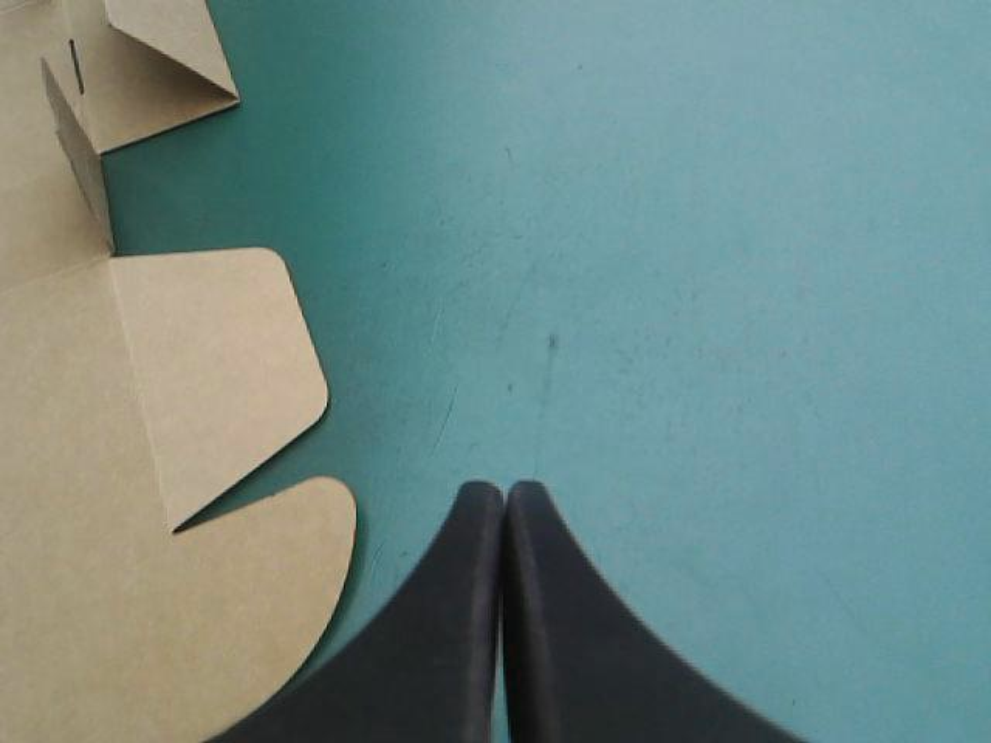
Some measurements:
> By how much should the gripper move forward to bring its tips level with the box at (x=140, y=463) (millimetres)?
272
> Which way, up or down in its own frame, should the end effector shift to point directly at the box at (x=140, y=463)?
down
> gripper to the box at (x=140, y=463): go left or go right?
left
